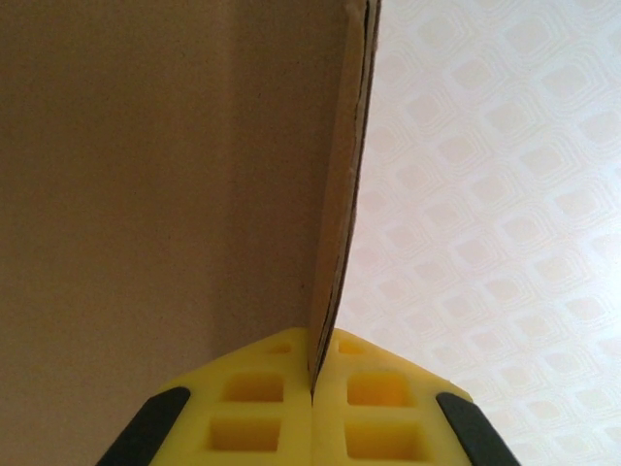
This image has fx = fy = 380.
From the camera, how far is pixel (371, 319), in centimeters?
About 44.4 cm
What depth does the camera see pixel (435, 218) at, in centimeters?
About 37.7 cm
What is the direct line distance between pixel (371, 208) and pixel (478, 438), in centimeters?
About 35.3 cm
how much deeper in the frame is pixel (516, 92) than pixel (478, 438)
Measure in centimeters.
About 26.4 cm
